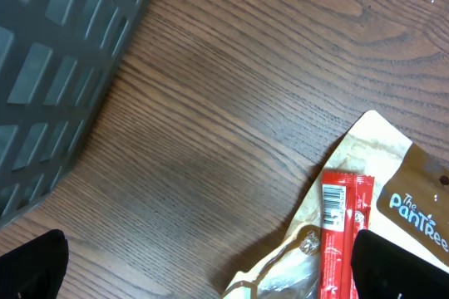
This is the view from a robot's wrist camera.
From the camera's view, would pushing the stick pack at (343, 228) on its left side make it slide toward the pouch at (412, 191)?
yes
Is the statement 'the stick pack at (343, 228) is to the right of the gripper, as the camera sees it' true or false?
true
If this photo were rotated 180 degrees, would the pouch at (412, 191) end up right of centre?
no
